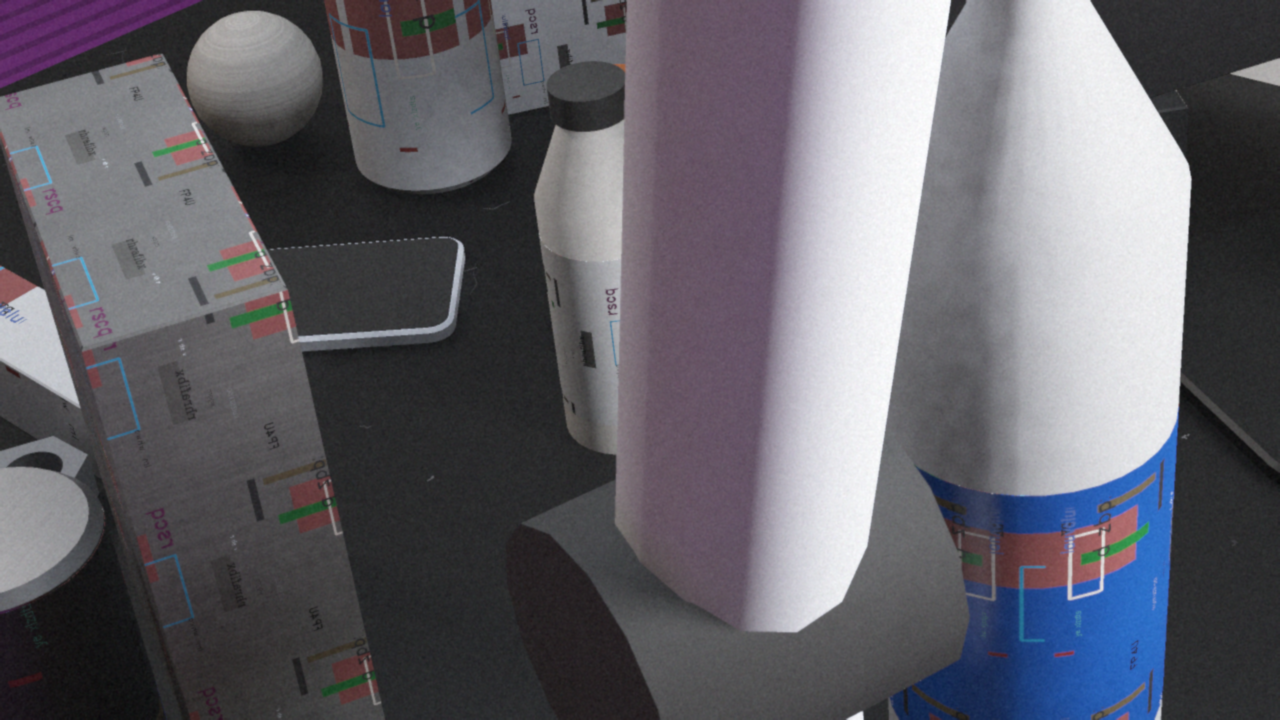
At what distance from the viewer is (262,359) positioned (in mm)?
664

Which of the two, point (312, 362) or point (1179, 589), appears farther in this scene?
point (312, 362)

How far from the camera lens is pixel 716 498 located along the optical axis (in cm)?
51.1

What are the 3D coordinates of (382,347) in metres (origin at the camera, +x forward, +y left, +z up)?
(0.997, 0.112, 0.005)

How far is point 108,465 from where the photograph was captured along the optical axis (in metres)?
0.727

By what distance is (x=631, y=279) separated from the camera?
0.486 m

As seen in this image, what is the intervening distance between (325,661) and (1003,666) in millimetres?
216

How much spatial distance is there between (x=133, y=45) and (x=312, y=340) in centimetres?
33.2

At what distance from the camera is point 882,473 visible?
0.567 meters

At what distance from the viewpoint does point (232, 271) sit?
2.178 ft

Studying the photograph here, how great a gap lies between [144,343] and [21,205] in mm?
139

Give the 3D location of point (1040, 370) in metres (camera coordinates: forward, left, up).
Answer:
(0.614, -0.108, -0.003)

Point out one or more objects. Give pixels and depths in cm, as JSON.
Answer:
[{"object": "ball", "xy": [254, 78], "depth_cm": 110.3}]

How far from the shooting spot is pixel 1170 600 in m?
0.823

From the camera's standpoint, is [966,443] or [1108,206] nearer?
[1108,206]

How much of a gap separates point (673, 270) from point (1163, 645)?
310 mm

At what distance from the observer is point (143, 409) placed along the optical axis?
2.156ft

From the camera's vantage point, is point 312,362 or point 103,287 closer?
point 103,287
